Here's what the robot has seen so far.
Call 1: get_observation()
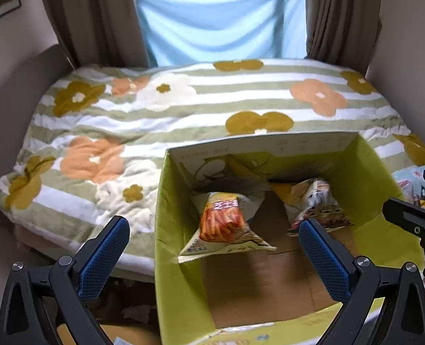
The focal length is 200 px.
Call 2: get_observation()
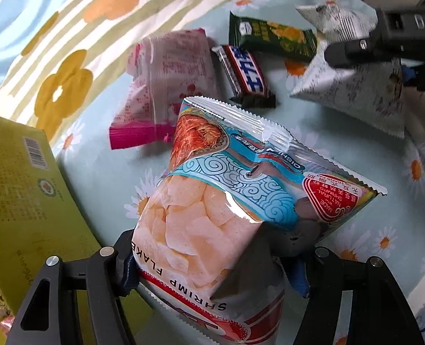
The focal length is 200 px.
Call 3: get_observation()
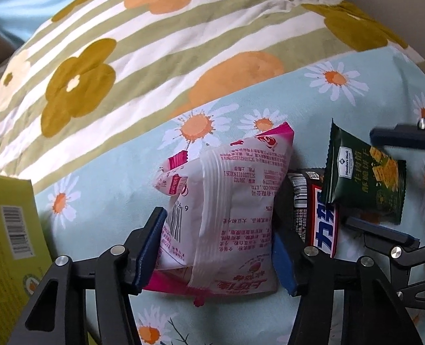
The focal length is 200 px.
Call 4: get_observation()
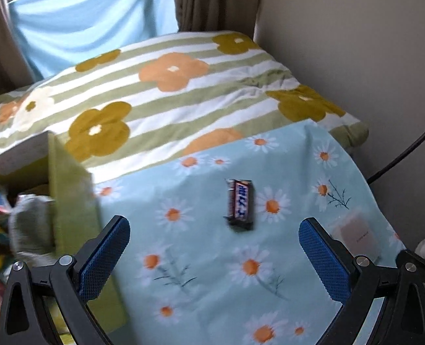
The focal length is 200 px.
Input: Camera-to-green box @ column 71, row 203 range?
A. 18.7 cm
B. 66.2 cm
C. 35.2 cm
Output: A
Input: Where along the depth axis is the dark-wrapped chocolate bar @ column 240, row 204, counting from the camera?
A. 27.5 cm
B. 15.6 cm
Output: A
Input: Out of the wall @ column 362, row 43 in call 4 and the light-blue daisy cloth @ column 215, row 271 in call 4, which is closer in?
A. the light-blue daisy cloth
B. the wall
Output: A
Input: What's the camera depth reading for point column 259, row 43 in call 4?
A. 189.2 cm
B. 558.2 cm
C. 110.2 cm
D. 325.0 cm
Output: C
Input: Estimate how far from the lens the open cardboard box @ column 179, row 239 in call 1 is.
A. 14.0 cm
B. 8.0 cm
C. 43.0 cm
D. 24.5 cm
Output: D
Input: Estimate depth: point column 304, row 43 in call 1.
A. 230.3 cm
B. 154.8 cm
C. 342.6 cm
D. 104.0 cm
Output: D
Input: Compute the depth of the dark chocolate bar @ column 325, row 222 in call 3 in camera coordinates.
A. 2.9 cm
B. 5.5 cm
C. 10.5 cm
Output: C
